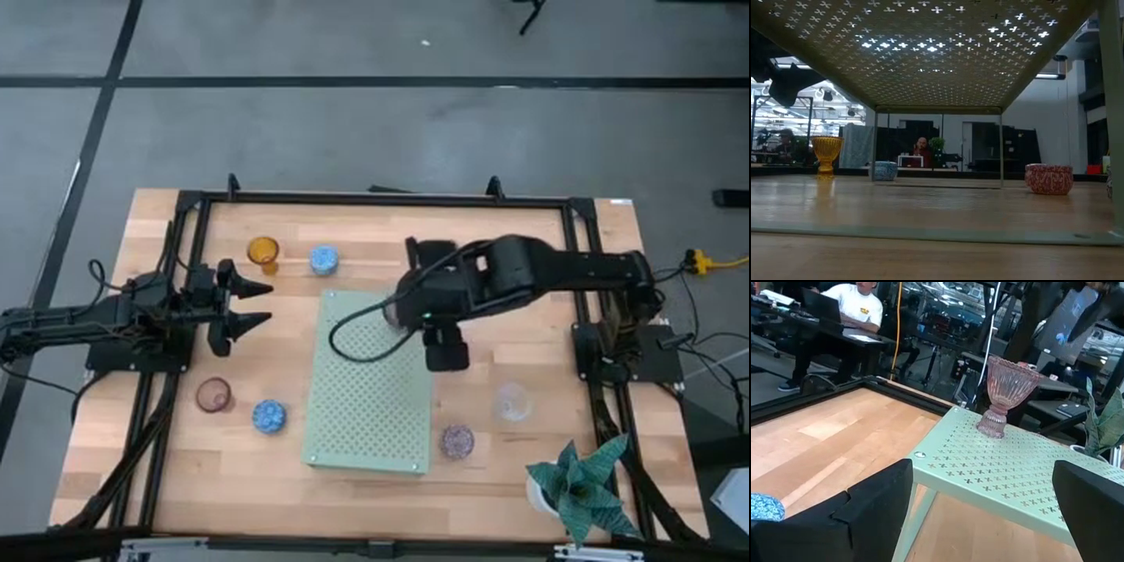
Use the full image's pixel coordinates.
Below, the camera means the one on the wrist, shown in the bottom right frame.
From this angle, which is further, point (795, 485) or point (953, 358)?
point (953, 358)

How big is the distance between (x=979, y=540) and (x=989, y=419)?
6.55 inches

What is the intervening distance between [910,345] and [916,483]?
9.827 feet

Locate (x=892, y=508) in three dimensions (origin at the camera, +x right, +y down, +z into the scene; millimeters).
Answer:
(-14, 28, 84)

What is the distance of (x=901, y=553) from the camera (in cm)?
29.1

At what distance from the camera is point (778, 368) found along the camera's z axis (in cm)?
312.4

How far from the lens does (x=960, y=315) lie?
2888mm

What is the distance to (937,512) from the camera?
0.376 meters

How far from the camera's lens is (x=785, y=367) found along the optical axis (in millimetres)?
3260

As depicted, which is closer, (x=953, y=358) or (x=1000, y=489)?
(x=1000, y=489)

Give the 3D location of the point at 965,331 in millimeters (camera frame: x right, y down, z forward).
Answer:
(315, -1006, 2904)

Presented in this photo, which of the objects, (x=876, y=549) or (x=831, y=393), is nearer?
(x=876, y=549)

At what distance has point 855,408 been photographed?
0.632 m

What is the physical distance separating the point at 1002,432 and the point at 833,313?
2213 mm

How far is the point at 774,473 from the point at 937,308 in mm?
2899

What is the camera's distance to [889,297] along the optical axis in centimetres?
278.3

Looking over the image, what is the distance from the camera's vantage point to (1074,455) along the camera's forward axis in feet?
1.216
